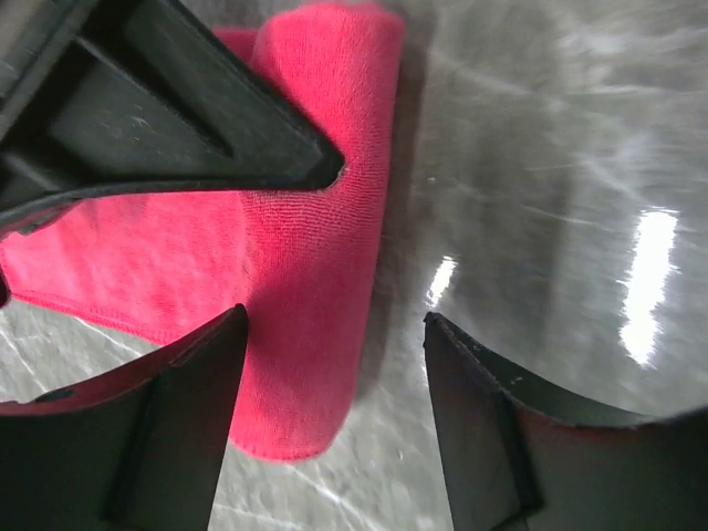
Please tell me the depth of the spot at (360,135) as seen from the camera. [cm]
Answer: About 13.6 cm from the camera.
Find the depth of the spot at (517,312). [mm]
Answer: That's 159 mm.
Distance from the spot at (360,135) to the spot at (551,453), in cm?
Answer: Straight line: 10.7 cm.
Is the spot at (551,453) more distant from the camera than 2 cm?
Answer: yes
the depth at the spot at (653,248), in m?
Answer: Its depth is about 0.137 m.
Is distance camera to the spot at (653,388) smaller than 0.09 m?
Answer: no
